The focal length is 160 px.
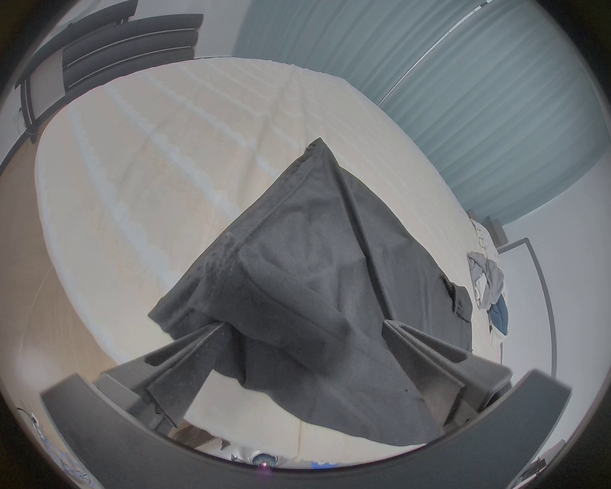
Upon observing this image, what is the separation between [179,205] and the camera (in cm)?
12.0

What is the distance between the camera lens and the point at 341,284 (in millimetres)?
155

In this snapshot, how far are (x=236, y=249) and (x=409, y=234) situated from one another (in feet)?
0.919

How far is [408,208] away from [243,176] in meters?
0.339

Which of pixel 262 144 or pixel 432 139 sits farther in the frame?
pixel 432 139

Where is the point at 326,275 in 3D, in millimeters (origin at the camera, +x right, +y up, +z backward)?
(21, -29, -152)

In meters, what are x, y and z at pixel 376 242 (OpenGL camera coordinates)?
(0.093, 0.003, -0.203)

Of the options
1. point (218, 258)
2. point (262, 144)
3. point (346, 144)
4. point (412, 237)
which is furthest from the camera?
point (346, 144)

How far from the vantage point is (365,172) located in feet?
0.947

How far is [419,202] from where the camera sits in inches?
15.09

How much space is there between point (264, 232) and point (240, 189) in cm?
5.3

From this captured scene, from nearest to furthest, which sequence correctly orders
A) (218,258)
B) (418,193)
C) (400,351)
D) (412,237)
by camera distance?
1. (400,351)
2. (218,258)
3. (412,237)
4. (418,193)

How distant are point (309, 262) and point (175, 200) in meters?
0.133

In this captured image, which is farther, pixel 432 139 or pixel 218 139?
pixel 432 139

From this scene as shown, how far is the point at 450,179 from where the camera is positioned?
115.8cm

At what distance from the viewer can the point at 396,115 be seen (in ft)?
3.306

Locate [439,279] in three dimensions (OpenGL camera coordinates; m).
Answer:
(0.279, -0.071, -0.276)

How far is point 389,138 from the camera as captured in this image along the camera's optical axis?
52.3 cm

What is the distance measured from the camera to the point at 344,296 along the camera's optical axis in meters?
0.152

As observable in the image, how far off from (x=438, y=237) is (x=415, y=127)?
125.9 cm

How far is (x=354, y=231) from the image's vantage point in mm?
190

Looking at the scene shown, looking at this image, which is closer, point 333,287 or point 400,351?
point 400,351

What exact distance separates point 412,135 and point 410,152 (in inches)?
30.33
